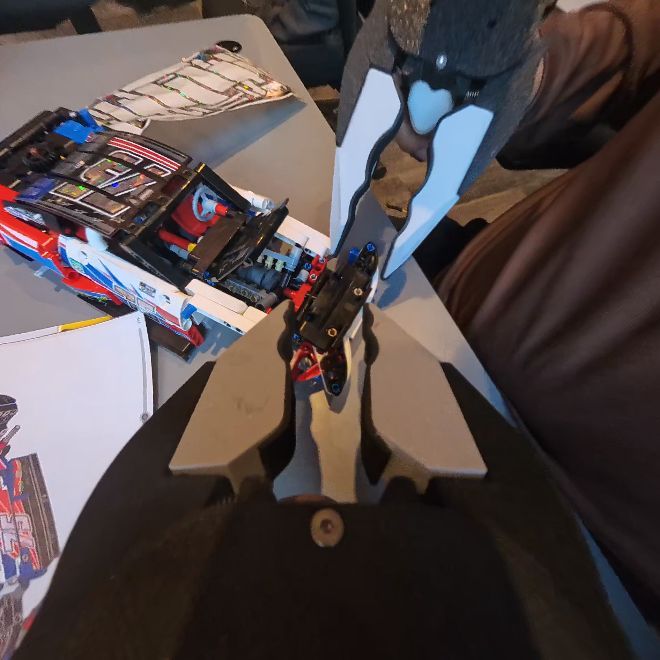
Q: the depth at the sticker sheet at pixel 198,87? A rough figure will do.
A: The range from the camera to the sticker sheet at pixel 198,87 is 29 centimetres.
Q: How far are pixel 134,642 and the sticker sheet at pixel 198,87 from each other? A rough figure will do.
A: From pixel 134,642 to the sticker sheet at pixel 198,87 it is 40 centimetres.
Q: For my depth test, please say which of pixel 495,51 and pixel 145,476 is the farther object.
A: Between pixel 495,51 and pixel 145,476, the one lying at greater depth is pixel 495,51.
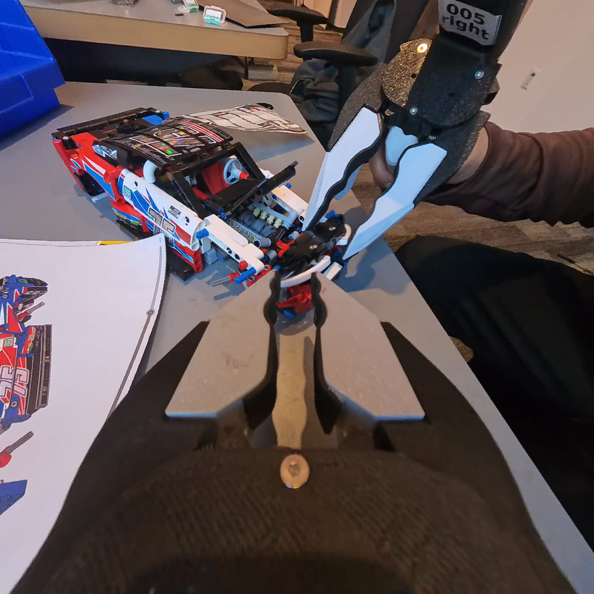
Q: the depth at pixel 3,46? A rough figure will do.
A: The range from the camera to pixel 3,46 is 32 centimetres.
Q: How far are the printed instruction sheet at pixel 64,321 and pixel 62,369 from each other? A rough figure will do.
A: From the printed instruction sheet at pixel 64,321 to pixel 62,369 it is 4 centimetres.
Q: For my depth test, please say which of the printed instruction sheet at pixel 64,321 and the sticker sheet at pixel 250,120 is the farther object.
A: Between the printed instruction sheet at pixel 64,321 and the sticker sheet at pixel 250,120, the one lying at greater depth is the sticker sheet.
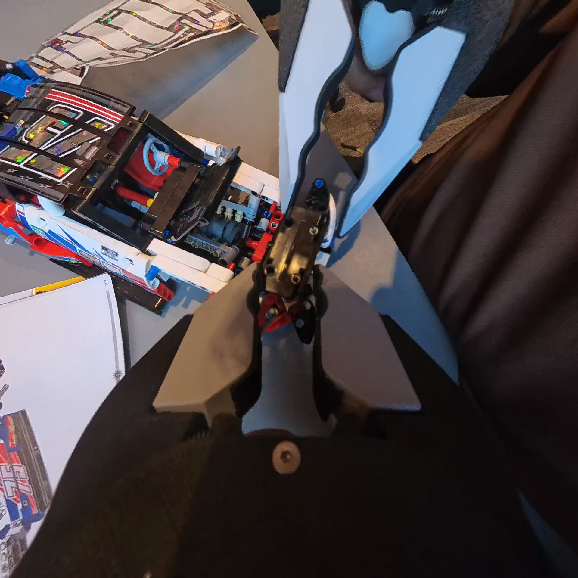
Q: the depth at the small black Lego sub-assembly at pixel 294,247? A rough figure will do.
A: The range from the camera to the small black Lego sub-assembly at pixel 294,247 is 15 centimetres.
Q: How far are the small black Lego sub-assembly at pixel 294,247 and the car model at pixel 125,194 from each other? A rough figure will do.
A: From the small black Lego sub-assembly at pixel 294,247 to the car model at pixel 125,194 it is 13 centimetres.
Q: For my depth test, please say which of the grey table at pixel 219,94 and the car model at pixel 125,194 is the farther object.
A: Between the grey table at pixel 219,94 and the car model at pixel 125,194, the one lying at greater depth is the grey table.
